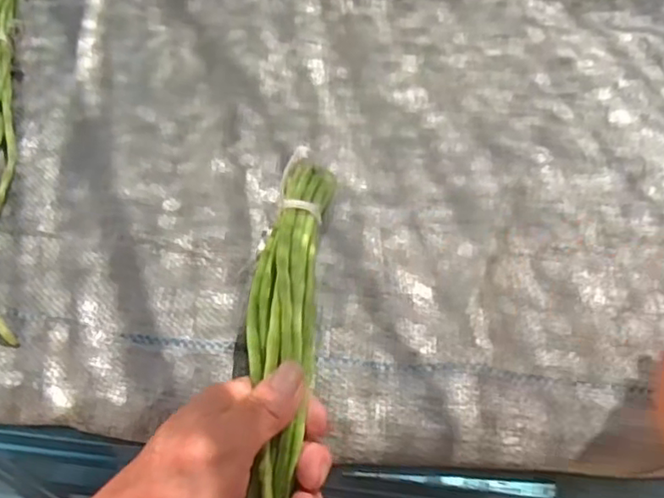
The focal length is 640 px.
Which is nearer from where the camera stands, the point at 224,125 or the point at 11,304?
the point at 11,304

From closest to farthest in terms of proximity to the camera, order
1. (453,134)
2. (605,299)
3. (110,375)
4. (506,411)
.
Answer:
(110,375) < (506,411) < (605,299) < (453,134)

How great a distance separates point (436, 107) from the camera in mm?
602

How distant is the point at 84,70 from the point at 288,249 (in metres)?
0.289

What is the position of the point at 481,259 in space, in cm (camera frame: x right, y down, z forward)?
(9.9, 0.9, 47.9)

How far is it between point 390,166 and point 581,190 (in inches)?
5.80

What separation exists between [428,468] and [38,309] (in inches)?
10.48

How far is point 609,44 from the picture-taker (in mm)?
698

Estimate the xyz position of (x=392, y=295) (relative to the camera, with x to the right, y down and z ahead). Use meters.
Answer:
(0.038, 0.033, 0.458)

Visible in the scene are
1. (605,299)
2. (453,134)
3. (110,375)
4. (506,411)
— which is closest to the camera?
(110,375)

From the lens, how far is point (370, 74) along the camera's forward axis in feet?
2.052

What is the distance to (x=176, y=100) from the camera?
559 mm

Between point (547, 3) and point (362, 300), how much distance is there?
0.445m

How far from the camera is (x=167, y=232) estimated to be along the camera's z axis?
0.454m

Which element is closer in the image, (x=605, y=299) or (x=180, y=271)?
(x=180, y=271)

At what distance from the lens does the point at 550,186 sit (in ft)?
1.818

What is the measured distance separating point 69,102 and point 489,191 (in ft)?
1.168

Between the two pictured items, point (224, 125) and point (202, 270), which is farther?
point (224, 125)

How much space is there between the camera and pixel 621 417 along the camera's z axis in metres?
0.426

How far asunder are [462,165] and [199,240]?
0.752ft

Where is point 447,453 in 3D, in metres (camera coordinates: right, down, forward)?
(0.065, 0.121, 0.393)

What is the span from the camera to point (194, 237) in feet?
1.495

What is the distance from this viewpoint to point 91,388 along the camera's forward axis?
14.25 inches
